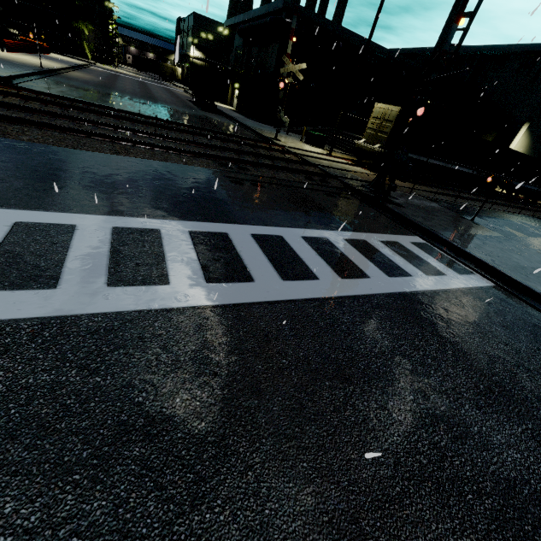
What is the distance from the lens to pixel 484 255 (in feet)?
28.9

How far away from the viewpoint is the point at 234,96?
41.7 m

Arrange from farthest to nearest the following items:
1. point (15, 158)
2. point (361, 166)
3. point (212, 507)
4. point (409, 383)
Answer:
point (361, 166) > point (15, 158) > point (409, 383) > point (212, 507)

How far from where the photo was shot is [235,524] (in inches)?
80.8

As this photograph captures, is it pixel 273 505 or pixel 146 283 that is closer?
pixel 273 505

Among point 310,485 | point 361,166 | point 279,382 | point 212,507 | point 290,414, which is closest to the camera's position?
point 212,507

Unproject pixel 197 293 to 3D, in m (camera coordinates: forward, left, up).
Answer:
(4.16, 1.11, -0.35)

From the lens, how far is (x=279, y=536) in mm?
2062

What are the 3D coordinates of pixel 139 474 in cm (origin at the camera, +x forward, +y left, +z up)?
(216, 104, -162)

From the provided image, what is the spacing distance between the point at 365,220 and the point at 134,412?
9184 millimetres

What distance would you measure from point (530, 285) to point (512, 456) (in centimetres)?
633

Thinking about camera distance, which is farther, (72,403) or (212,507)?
(72,403)

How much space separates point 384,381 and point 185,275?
331 cm

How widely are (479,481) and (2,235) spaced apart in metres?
6.92

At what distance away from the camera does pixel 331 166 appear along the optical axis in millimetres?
16849

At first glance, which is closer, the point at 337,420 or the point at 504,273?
the point at 337,420

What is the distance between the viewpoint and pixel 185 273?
14.8 feet

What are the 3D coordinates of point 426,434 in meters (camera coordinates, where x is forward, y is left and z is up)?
(3.11, -1.77, -1.87)

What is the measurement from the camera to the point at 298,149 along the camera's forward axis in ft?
63.5

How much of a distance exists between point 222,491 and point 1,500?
1.51 m

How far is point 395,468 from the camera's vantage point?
271cm

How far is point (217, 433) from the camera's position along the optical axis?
256 cm

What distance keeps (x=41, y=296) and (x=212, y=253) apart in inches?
104
